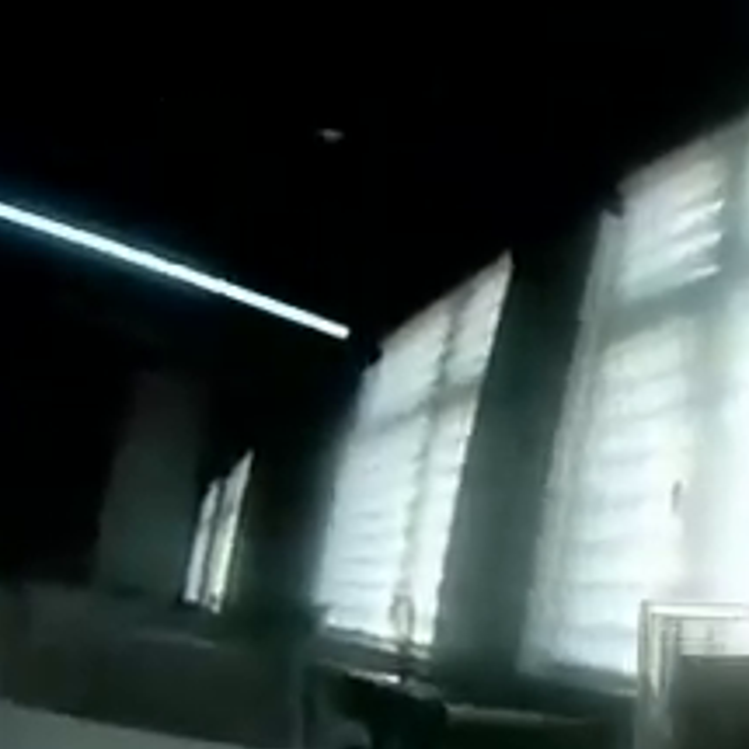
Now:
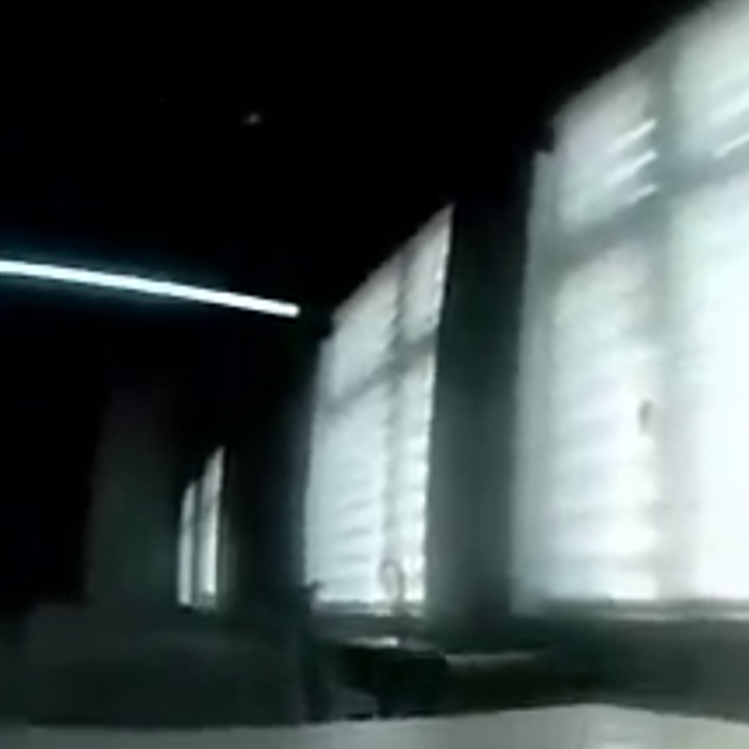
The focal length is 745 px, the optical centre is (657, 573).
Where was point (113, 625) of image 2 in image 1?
[116, 611]
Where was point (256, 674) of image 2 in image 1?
[257, 694]
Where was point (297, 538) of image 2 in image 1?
[313, 557]
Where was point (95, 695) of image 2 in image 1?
[93, 685]
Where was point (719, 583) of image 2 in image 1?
hidden
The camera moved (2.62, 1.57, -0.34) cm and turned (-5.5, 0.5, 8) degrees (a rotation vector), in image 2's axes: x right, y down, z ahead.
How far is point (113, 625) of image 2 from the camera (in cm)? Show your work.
In image 1: (116, 611)
Lens distortion: too large to triangulate
Estimated depth ≈ 89.5 cm
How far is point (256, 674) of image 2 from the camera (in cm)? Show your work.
In image 1: (257, 694)
Lens distortion: too large to triangulate
Estimated depth ≈ 102.1 cm
